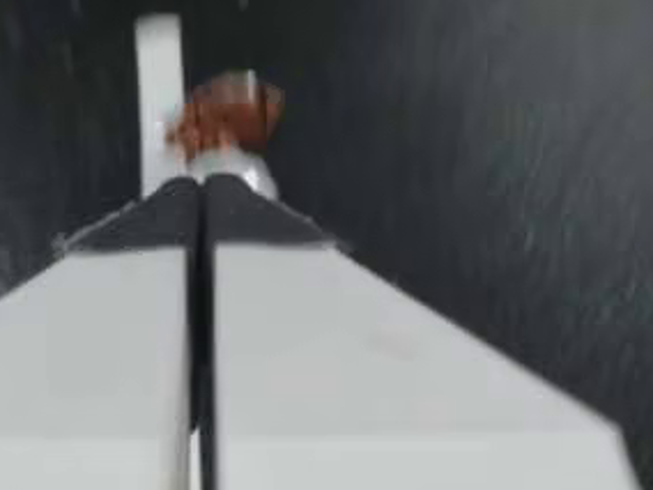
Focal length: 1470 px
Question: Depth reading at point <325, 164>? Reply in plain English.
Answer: The estimated depth of point <325, 164> from the camera is 29.0 cm.

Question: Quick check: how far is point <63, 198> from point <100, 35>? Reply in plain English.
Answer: The segment joining point <63, 198> and point <100, 35> has a length of 3.8 cm.

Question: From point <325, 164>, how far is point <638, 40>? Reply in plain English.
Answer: The segment joining point <325, 164> and point <638, 40> has a length of 7.2 cm.

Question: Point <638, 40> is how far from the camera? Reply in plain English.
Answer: The z-distance from the camera to point <638, 40> is 31.0 cm.

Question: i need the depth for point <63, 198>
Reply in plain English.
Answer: The z-distance from the camera to point <63, 198> is 28.4 cm.

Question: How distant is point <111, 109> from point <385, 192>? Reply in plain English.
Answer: The actual distance between point <385, 192> and point <111, 109> is close to 5.7 cm.

